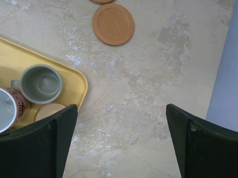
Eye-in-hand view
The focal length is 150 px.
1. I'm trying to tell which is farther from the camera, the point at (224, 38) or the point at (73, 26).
the point at (224, 38)
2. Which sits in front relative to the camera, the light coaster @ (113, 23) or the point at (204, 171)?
the point at (204, 171)
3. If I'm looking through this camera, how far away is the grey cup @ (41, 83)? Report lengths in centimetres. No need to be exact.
~29 cm
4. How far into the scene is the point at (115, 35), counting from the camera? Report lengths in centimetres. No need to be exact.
~32 cm
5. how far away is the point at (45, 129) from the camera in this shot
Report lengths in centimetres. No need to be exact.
~9 cm
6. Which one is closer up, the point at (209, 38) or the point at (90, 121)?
the point at (90, 121)
